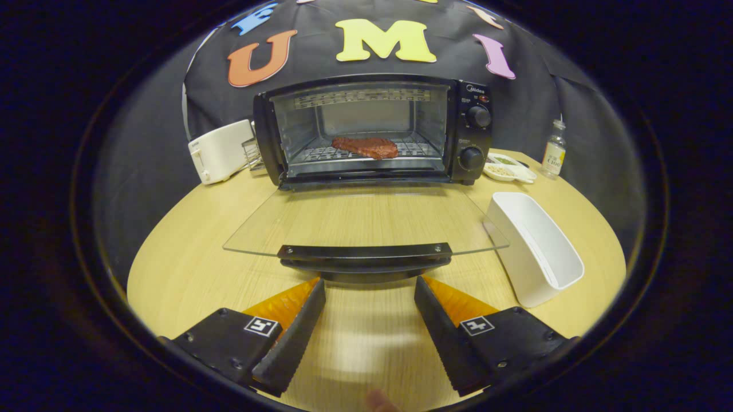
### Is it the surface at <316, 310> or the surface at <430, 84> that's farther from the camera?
Out of the surface at <316, 310> and the surface at <430, 84>, the one further from the camera is the surface at <430, 84>.

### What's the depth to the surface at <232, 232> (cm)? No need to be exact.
The range from the camera to the surface at <232, 232> is 21 cm.

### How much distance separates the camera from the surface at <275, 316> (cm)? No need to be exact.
The distance from the camera to the surface at <275, 316> is 8 cm.

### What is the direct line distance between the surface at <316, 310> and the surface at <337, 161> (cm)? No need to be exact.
The straight-line distance between the surface at <316, 310> and the surface at <337, 161> is 23 cm.

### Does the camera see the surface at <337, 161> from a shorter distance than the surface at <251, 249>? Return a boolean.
False

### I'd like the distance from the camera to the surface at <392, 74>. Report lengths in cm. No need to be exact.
Judging by eye, the surface at <392, 74> is 18 cm from the camera.

